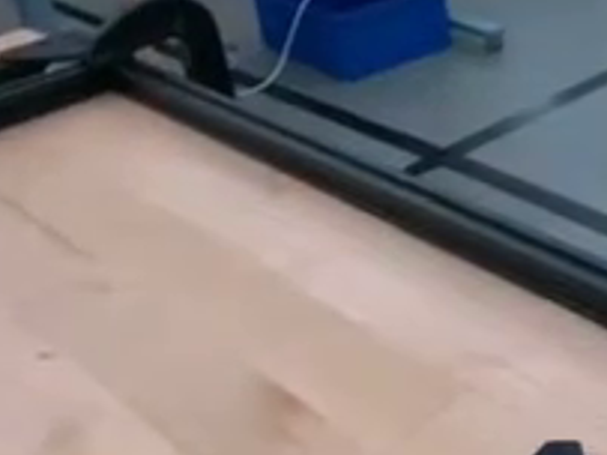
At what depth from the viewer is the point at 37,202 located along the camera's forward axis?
586mm

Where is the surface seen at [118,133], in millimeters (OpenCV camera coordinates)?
(-109, -57, 656)

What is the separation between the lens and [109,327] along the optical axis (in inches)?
18.33

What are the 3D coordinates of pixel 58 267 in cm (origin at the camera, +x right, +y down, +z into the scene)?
(-11.5, 2.1, 51.9)

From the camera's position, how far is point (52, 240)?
21.46 inches

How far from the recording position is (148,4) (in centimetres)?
71.8

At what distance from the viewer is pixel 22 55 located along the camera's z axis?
745 millimetres

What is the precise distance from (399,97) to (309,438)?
2490 mm

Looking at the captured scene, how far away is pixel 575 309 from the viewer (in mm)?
408

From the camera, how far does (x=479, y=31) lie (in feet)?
9.92

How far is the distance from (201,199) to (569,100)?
224.3 cm

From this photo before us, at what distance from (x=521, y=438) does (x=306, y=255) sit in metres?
0.17

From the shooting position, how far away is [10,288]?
20.07 inches

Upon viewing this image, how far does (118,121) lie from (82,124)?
0.02 m

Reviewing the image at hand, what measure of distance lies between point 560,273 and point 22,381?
9.12 inches

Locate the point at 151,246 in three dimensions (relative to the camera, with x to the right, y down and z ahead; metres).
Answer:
(-0.073, 0.011, 0.522)

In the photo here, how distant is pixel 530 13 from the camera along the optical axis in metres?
3.24

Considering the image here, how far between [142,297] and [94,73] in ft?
0.90
